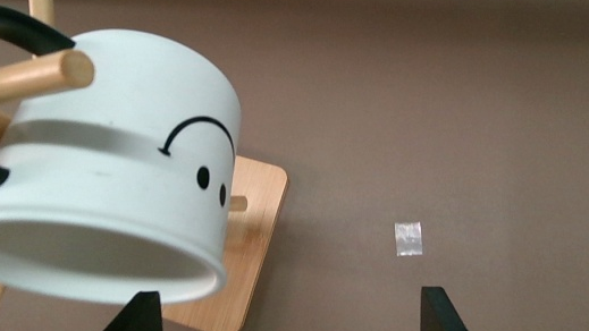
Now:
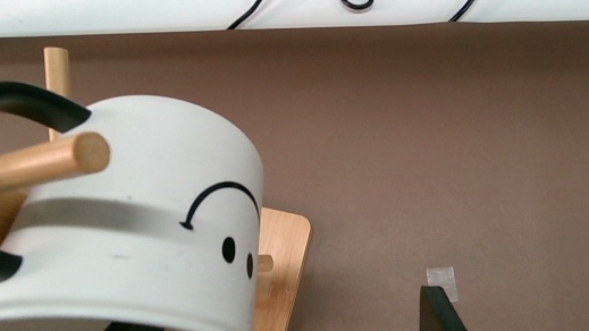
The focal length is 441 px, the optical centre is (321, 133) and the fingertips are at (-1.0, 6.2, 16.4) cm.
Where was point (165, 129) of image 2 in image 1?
[146, 63]
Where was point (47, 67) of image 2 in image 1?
out of view
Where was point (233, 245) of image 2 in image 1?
[207, 174]
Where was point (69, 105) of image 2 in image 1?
[53, 34]
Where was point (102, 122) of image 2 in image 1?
[86, 52]
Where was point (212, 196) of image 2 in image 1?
[190, 128]
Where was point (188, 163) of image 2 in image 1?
[168, 96]
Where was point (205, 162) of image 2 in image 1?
[185, 97]
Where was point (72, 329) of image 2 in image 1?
[56, 236]
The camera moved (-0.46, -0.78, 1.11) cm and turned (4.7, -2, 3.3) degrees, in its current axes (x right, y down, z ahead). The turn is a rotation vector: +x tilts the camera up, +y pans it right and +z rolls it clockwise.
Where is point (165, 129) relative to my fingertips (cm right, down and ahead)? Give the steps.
In image 1: (146, 63)
Lens distortion: small
Without the rotation = (146, 63) rotated by (-4.7, 2, -3.3) degrees = (162, 110)
Parallax in y = 110 − 129 = -19 px
Pixels from centre = 110 − 133 = -23 px
Depth = (focal length × move down − pixels from centre × move ahead) ÷ parallax = (441 × (-0.78) − (-23) × 1.11) ÷ (-19) = (-343.98 − (-25.53)) ÷ (-19) = -318.45 ÷ (-19) = 16.8 cm
Right of the camera = (x − centre x) × depth ÷ focal length = (165 − 321) × 16.8 ÷ 441 = -5.9 cm
Down from the camera = (y − centre y) × depth ÷ focal length = (129 − 133) × 16.8 ÷ 441 = -0.2 cm
From the fingertips = (right, down, depth) − fingertips = (-5.9, -0.2, 16.8) − (-1.0, 6.2, 16.4) = (-4.9, -6.4, 0.4) cm
Between the fingers? no
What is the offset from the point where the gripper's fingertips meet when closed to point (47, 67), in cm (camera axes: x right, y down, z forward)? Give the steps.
In image 1: out of view, so can't triangulate
Depth ≈ 21.0 cm
Right of the camera ≈ -13.2 cm
Down from the camera ≈ -3.2 cm
From the fingertips = (right, down, depth) − fingertips = (-13.2, -3.2, 21.0) − (-1.0, 6.2, 16.4) = (-12.2, -9.4, 4.6) cm
Between the fingers? no
